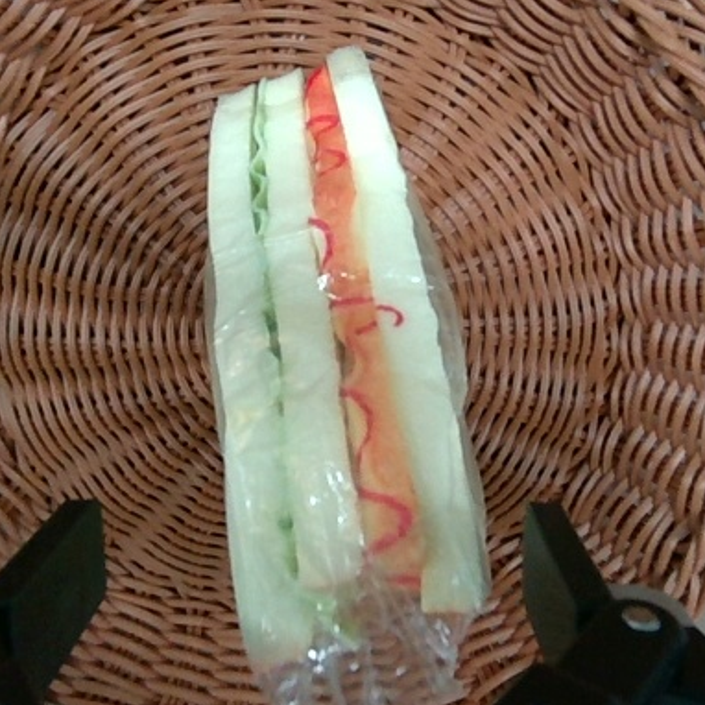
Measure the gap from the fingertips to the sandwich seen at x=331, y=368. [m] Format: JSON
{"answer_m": 0.040}
